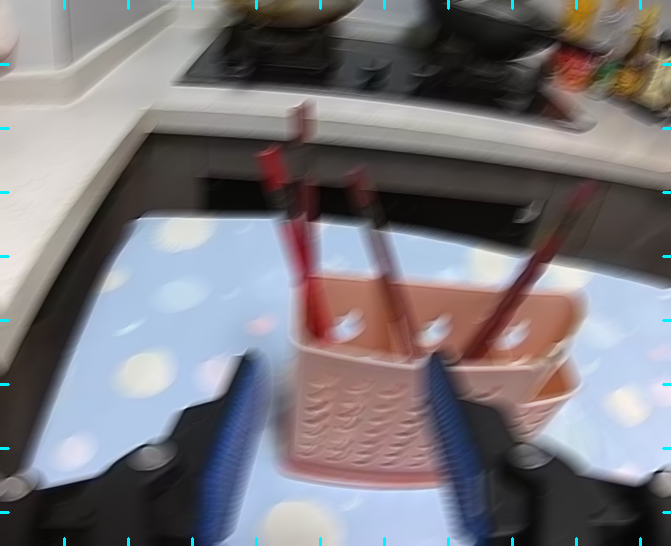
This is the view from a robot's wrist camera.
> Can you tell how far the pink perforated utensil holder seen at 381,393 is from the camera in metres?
The z-distance from the camera to the pink perforated utensil holder seen at 381,393 is 0.258m.
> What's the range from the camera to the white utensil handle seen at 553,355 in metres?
In camera coordinates, the white utensil handle seen at 553,355 has a depth of 0.310m.
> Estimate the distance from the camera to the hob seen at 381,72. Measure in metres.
The camera is separated from the hob seen at 381,72 by 0.777m.
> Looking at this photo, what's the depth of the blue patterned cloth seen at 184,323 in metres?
As far as I can tell, the blue patterned cloth seen at 184,323 is 0.416m from the camera.
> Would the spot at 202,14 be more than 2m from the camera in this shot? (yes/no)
No.
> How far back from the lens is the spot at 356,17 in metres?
The picture puts the spot at 356,17 at a depth of 1.093m.
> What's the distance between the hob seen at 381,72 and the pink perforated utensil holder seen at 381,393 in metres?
The 3D distance between the hob seen at 381,72 and the pink perforated utensil holder seen at 381,393 comes to 0.664m.
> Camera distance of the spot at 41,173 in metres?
The z-distance from the camera to the spot at 41,173 is 0.476m.
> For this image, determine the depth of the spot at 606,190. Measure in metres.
In camera coordinates, the spot at 606,190 has a depth of 0.782m.
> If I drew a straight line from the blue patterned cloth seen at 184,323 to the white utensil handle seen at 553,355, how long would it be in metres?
The blue patterned cloth seen at 184,323 and the white utensil handle seen at 553,355 are 0.306m apart.
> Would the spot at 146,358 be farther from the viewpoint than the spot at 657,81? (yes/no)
No.
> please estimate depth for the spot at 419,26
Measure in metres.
As far as I can tell, the spot at 419,26 is 1.105m from the camera.
